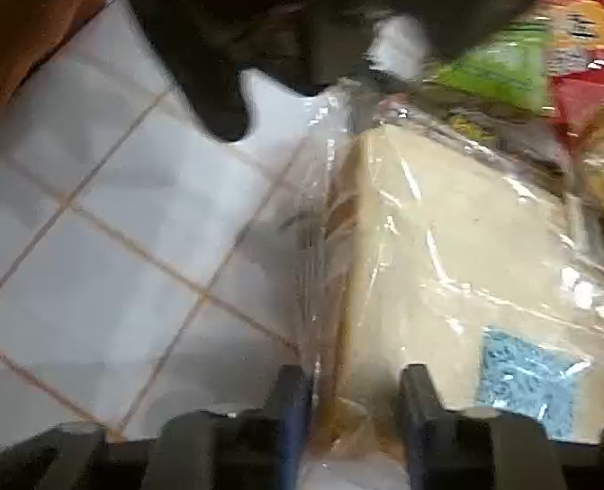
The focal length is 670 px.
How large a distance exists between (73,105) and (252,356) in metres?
0.101

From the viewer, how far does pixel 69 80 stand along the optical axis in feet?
0.704

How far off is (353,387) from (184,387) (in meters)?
0.061

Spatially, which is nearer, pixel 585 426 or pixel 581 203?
pixel 585 426

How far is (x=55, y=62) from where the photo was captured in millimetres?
216

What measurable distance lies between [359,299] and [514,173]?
0.094 metres

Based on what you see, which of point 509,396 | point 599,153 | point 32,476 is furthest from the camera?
point 599,153

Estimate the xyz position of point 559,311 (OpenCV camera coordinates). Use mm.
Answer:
(76, 20, 189)

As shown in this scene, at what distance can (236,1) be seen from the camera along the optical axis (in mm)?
125

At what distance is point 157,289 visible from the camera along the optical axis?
0.192 meters

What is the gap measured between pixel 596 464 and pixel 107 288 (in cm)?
14.1

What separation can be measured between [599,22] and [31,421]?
11.55 inches

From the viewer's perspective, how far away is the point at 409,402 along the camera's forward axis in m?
0.116

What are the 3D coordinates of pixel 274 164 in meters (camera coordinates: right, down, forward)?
(-0.009, -0.027, 0.225)

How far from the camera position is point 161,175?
20.9 centimetres

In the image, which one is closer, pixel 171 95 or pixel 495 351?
pixel 495 351

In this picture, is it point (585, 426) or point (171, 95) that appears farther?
point (171, 95)

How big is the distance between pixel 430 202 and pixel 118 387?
0.332 ft

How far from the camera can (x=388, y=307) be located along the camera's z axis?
0.507 ft

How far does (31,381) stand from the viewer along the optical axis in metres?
0.166

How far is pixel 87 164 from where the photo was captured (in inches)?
7.98

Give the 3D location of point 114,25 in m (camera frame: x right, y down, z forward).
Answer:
(-0.070, -0.079, 0.232)

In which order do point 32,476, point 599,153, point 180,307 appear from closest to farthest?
point 32,476
point 180,307
point 599,153
